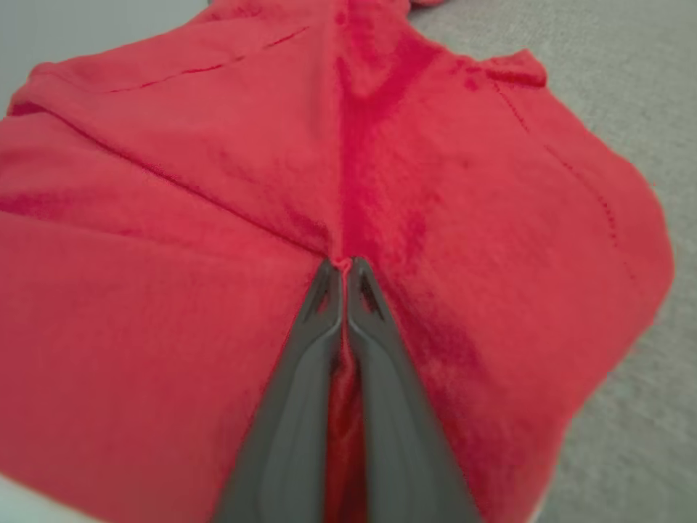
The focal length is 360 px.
Give me the range from the camera to point 323,22. Use inches. Tell me briefly.
Answer:
It's roughly 6.1 in from the lens.
Do you think point 218,119 or point 679,354 is closer to the camera? Tell me briefly.
Answer:
I'd say point 679,354.
I want to know how far point 454,77 is from the camera. Use inches. Tell me briefly.
Answer:
The depth is 5.4 in.
Estimate the distance that separates point 679,354 and point 322,62. Use inches. Tell me briefly.
Answer:
I'd say 5.9 in.
Depth reading at point 650,467? Use inches. Tell me briefly.
Answer:
Close to 3.0 in.
